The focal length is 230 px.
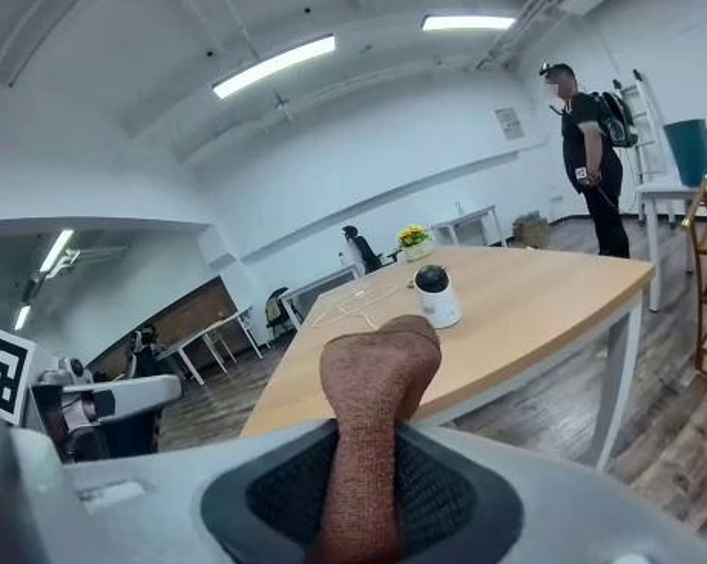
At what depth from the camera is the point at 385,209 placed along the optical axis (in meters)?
3.419

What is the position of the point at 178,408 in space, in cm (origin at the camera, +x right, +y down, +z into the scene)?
(-254.2, 174.2, 261.1)

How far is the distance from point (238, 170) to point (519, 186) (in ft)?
14.756

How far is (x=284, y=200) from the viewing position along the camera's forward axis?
3.330 metres

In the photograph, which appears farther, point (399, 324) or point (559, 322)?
point (559, 322)

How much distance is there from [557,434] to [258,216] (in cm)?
388.9

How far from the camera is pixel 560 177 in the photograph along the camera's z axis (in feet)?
10.056

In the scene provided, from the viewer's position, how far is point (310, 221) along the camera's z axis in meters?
3.398

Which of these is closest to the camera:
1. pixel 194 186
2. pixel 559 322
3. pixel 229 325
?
pixel 559 322

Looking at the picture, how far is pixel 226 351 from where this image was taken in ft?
12.109

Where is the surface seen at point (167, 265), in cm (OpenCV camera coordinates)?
(-315.9, -33.3, 341.6)

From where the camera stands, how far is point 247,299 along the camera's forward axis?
11.598 feet

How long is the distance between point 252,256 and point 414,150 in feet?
9.739

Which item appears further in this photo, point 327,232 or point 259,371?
point 327,232

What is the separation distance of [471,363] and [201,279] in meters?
4.170

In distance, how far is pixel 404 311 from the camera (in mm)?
566

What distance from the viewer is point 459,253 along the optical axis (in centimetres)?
92.2

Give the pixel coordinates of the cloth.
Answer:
(371, 402)
